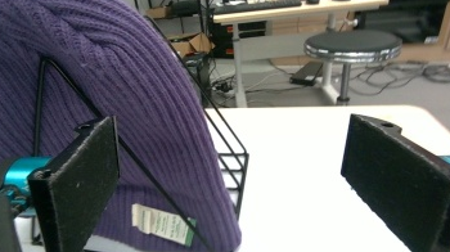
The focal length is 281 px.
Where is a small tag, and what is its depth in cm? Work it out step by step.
Position in the image: (162, 222)
Edge pixels: (158, 236), (165, 213)
Apparent size = √((165 − 158)² + (236 − 213)²) = 24 px
Real size ≈ 2.1 cm
Depth = focal length × real size / apparent size = 281 × 2.1 / 24 = 24.6 cm
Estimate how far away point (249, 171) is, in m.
0.329
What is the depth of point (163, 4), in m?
3.317
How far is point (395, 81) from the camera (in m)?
1.993
